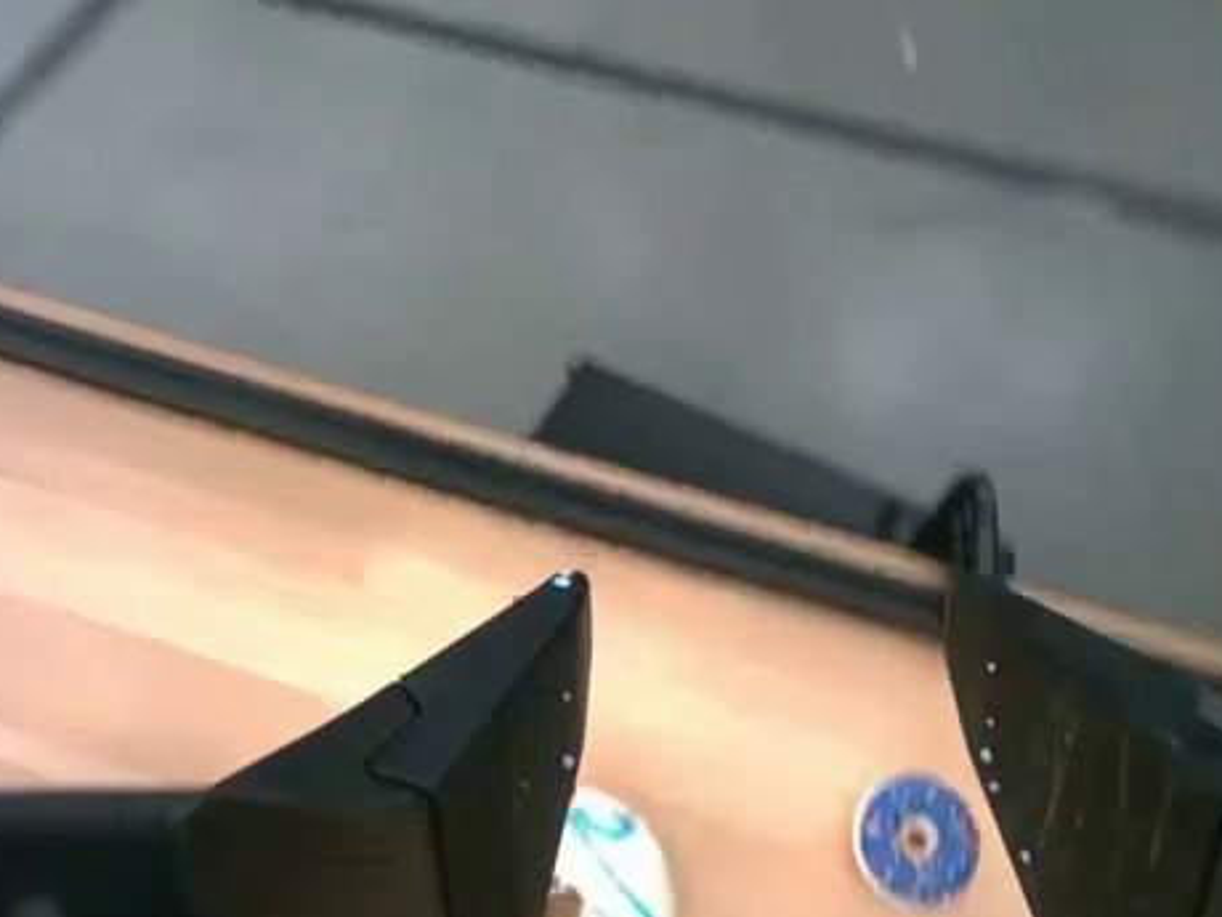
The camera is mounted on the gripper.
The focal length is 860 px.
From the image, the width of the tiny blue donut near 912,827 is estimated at 5.0 cm.
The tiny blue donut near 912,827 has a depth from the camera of 33.9 cm.
